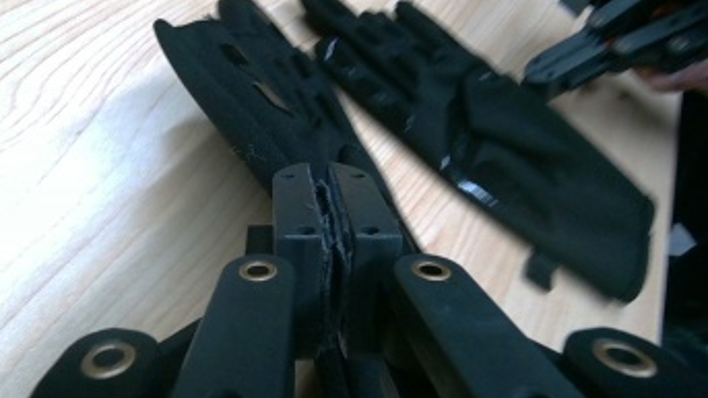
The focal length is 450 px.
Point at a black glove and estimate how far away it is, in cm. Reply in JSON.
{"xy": [484, 133], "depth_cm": 22.6}
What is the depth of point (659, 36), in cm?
22.5
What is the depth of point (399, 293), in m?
0.073
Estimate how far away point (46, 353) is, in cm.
12.4
